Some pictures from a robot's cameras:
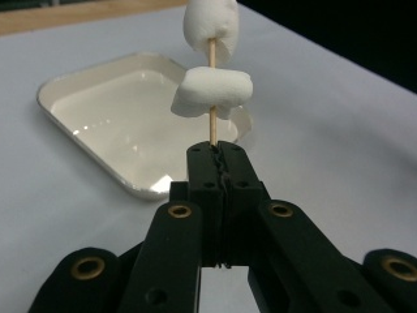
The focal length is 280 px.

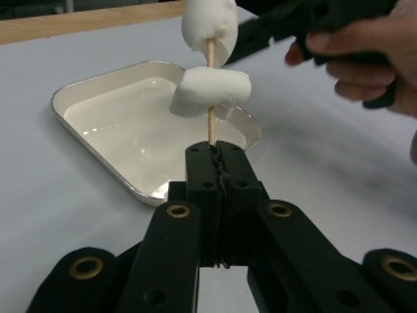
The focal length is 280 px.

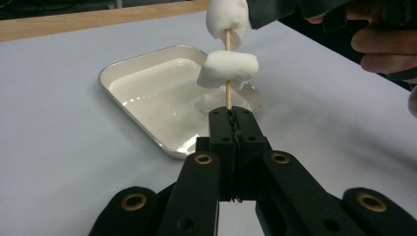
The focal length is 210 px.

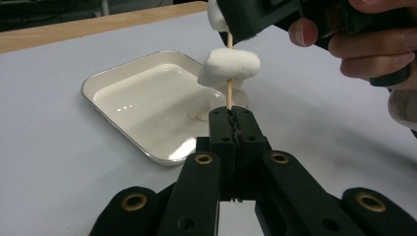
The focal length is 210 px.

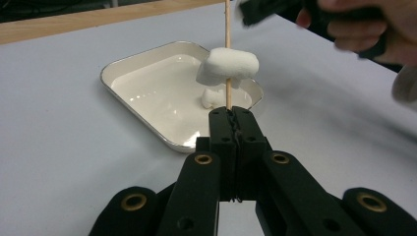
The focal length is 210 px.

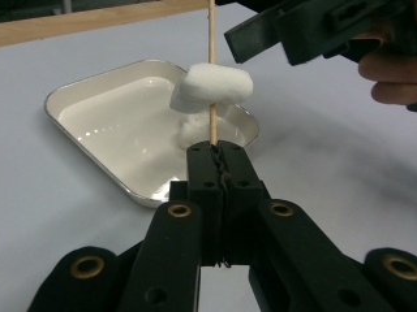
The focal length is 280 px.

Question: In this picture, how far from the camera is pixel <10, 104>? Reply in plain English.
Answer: Roughly 235 mm.

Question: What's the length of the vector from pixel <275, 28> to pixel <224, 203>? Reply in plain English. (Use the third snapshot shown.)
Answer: Roughly 449 mm in a straight line.

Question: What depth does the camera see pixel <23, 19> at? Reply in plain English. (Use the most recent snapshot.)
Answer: Somewhere near 1544 mm.

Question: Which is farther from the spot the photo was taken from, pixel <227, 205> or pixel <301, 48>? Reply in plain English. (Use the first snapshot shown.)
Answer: It's pixel <301, 48>.

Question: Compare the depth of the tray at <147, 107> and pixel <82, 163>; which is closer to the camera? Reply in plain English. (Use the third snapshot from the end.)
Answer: That would be pixel <82, 163>.

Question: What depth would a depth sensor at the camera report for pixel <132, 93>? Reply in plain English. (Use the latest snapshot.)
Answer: Somewhere near 288 mm.

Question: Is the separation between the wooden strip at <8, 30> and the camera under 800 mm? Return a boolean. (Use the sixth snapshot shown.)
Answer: True

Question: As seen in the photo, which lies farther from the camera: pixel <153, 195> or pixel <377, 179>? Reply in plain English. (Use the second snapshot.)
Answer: Pixel <377, 179>, I'd say.

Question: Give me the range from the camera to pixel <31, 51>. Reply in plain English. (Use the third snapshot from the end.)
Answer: That's 279 mm.

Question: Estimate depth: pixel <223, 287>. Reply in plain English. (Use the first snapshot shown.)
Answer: About 176 mm.

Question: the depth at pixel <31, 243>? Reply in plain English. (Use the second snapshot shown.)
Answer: About 164 mm from the camera.

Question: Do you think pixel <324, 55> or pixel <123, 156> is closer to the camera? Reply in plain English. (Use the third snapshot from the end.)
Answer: Pretty sure it's pixel <123, 156>.

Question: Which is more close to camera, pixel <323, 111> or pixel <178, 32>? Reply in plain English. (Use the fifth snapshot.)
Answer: Pixel <323, 111> sits closer.

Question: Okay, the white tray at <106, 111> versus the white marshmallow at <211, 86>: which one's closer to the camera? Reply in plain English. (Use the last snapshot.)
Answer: The white marshmallow is closer.

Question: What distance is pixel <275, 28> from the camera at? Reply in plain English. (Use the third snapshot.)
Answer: Depth: 499 mm.

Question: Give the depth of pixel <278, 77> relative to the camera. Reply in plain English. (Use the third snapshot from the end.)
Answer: The camera is 354 mm from pixel <278, 77>.

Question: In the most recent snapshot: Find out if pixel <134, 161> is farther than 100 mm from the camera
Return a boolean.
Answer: True

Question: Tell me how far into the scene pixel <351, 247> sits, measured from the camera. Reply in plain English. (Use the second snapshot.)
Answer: That's 234 mm.

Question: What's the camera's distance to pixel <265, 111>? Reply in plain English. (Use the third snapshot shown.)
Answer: Approximately 280 mm.

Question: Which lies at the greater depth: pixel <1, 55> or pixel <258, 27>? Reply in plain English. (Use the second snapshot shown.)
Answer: Pixel <1, 55> sits farther back.

